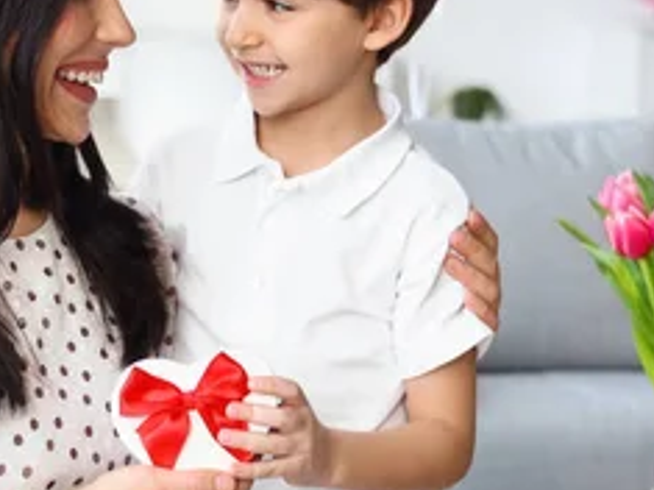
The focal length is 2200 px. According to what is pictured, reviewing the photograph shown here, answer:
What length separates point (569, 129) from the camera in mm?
3896

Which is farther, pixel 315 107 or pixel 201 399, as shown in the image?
pixel 315 107

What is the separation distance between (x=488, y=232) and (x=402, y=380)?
0.15 meters

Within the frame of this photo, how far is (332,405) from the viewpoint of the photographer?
6.16 feet

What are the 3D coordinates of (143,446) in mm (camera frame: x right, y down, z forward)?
(-122, 134, 1468)

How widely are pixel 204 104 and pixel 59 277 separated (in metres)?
4.29

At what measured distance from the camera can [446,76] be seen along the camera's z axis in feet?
21.3

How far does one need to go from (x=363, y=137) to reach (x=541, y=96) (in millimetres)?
4650

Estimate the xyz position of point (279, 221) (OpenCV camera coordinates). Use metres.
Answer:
(-0.04, -0.02, 1.90)

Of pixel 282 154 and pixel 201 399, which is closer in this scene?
pixel 201 399

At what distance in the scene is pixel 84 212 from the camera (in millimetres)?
1703

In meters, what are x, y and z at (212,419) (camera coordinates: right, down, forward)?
(-0.08, 0.12, 1.48)

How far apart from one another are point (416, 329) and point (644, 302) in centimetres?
54

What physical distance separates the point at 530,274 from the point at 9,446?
2.25 meters

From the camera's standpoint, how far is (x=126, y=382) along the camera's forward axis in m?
1.49

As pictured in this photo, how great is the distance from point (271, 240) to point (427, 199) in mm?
139

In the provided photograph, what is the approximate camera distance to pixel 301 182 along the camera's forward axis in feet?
6.23

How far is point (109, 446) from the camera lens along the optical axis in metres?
1.59

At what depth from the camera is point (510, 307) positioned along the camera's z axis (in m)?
3.68

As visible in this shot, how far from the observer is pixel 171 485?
145cm

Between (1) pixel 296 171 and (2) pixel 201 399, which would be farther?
(1) pixel 296 171
